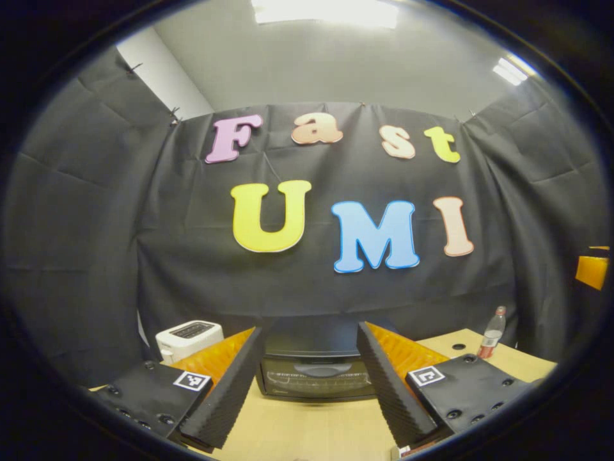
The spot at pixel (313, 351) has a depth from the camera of 37.8 centimeters.
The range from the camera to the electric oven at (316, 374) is 32.0 centimeters.
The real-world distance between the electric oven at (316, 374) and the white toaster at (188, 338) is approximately 38.2 centimeters.
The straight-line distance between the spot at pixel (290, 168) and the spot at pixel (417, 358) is 96.1 centimeters.
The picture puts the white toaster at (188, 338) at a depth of 43.9 centimeters.
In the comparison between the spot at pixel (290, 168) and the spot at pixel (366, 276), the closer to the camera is the spot at pixel (366, 276).
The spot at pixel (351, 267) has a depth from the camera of 79.2 centimeters.
